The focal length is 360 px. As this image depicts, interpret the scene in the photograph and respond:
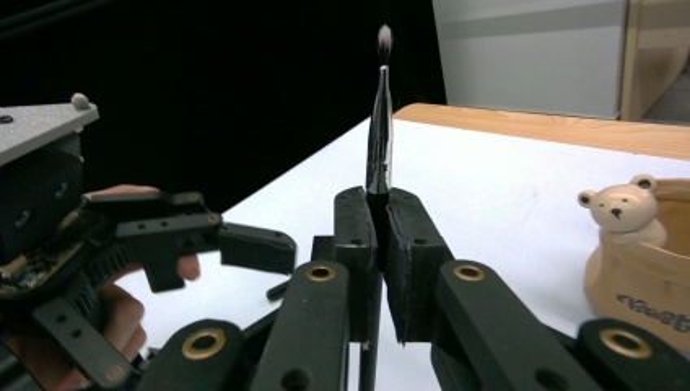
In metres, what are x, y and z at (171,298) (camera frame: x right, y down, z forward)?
(-0.197, 0.119, 0.403)

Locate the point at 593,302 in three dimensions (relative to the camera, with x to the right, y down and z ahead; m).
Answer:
(0.163, 0.070, 0.230)

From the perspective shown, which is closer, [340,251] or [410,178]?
[340,251]

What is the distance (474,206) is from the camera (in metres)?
0.366

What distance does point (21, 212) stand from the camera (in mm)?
142

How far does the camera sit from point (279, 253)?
17.7cm

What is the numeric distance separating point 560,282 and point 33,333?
311 mm

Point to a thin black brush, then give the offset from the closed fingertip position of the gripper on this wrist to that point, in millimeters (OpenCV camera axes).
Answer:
[378,147], offset (1, -20, -9)

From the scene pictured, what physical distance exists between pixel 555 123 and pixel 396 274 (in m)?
0.490

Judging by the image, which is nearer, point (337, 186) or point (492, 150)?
point (492, 150)

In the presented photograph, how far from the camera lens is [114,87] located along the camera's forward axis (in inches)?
39.74

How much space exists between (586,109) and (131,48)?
1586mm

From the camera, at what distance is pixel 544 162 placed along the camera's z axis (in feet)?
1.259

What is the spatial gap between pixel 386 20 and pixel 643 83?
0.984 meters

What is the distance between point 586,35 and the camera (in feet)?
3.976

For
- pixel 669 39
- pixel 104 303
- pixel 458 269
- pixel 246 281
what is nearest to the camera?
pixel 458 269

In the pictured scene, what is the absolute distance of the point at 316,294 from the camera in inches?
2.58

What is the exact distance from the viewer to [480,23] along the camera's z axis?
1426mm
